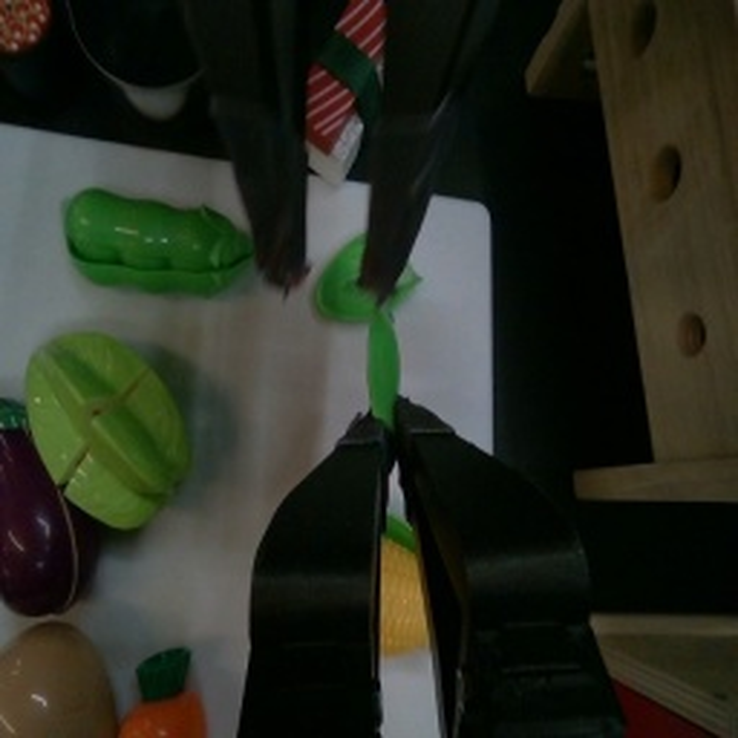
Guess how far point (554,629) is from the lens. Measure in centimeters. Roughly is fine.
7 centimeters
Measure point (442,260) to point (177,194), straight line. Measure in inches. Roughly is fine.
6 inches
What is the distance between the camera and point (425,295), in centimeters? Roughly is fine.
25 centimeters
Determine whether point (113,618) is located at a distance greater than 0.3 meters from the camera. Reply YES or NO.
NO
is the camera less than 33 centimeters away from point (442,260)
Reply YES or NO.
YES
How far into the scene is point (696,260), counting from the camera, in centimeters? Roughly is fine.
17 centimeters
